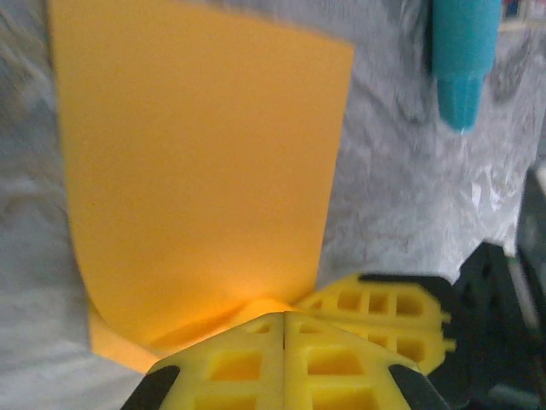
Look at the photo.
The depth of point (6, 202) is 7.8 centimeters.
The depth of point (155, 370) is 6.2 centimeters.
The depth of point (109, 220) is 9.4 centimeters.
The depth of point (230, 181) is 12.0 centimeters.
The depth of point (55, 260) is 8.7 centimeters.
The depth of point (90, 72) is 8.4 centimeters.
